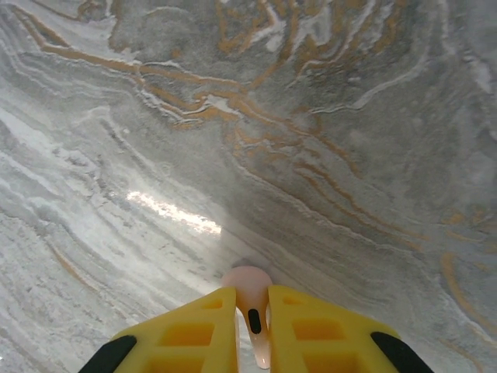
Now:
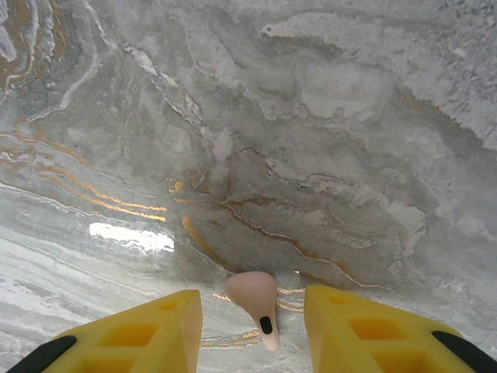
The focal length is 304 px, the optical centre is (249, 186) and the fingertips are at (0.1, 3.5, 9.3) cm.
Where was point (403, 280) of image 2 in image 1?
out of view
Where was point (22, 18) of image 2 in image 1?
[354, 1]
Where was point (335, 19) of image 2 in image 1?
out of view
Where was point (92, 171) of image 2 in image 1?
[359, 180]
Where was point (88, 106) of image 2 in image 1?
[388, 112]
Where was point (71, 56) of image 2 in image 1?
[393, 53]
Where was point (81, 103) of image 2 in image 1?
[381, 106]
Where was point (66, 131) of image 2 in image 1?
[348, 132]
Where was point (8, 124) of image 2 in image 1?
[284, 111]
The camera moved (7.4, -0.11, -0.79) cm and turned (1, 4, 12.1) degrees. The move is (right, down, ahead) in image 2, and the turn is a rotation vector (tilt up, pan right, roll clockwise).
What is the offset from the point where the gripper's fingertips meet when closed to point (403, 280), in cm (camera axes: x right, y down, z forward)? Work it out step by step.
Match in image 1: out of view, so can't triangulate
Estimated depth ≈ 9.9 cm
Right of the camera = (x − centre x) × depth ÷ focal length = (403 − 249) × 9.9 ÷ 304 = 5.0 cm
Down from the camera = (y − centre y) × depth ÷ focal length = (280 − 186) × 9.9 ÷ 304 = 3.1 cm
Offset = (right, down, depth) − fingertips = (5.0, 3.1, 9.9) − (0.1, 3.5, 9.3) = (4.9, -0.4, 0.6) cm
Between the fingers? maybe
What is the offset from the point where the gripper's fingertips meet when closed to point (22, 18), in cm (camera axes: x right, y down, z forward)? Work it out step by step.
Match in image 1: (354, 1)
Lens distortion: small
Corrected for the turn = (354, 1) rotated by (-1, -4, -12.1) degrees = (291, -4)
Disparity in x = 291 − 22 = 269 px
Pixels from centre = 291 − 249 = 42 px
Depth = (focal length × move right − pixels from centre × move ahead) ÷ disparity = (304 × 7.4 − 42 × (-0.79)) ÷ 269 = (2249.6 − (-33.18)) ÷ 269 = 2282.78 ÷ 269 = 8.5 cm
Right of the camera = (x − centre x) × depth ÷ focal length = (22 − 249) × 8.5 ÷ 304 = -6.3 cm
Down from the camera = (y − centre y) × depth ÷ focal length = (18 − 186) × 8.5 ÷ 304 = -4.7 cm
Offset = (right, down, depth) − fingertips = (-6.3, -4.7, 8.5) − (0.1, 3.5, 9.3) = (-6.4, -8.2, -0.8) cm
Between the fingers? no
